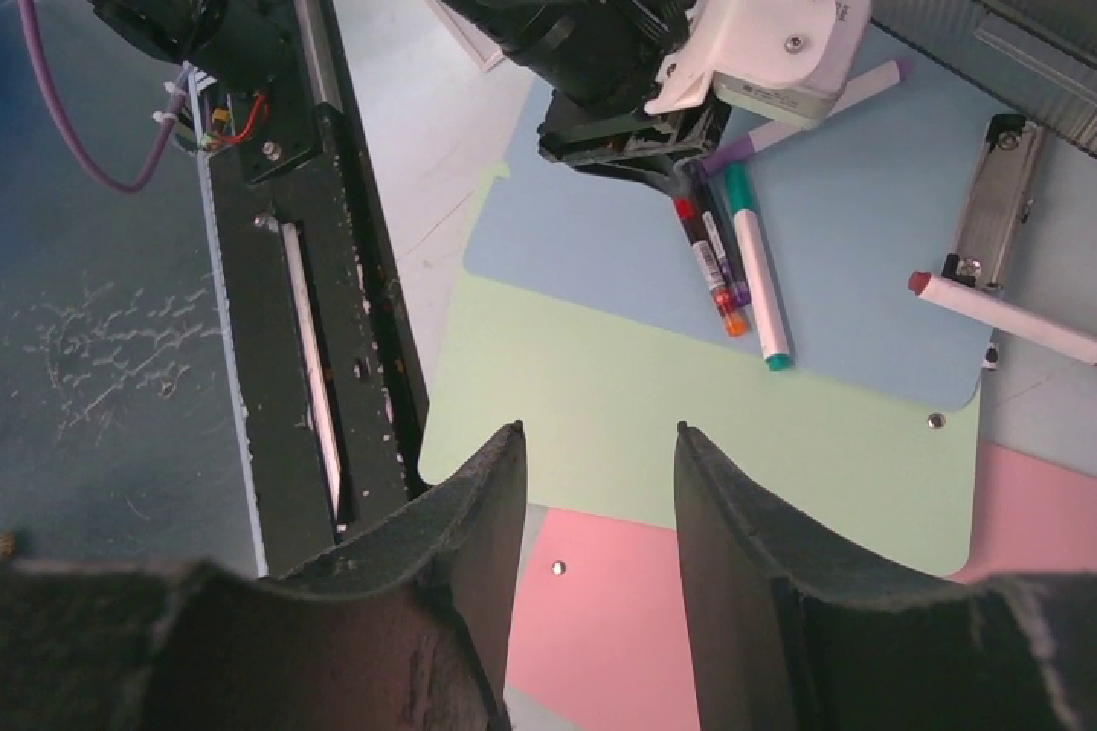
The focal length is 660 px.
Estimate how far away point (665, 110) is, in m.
0.248
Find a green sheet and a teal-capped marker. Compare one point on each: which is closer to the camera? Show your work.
Green sheet: at (550, 363), depth ~ 40.0 cm
Teal-capped marker: at (769, 325), depth ~ 35.0 cm
Compare the depths: 35.0 < 40.0
Answer: teal-capped marker
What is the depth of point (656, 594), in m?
0.354
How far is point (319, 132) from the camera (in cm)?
49.3
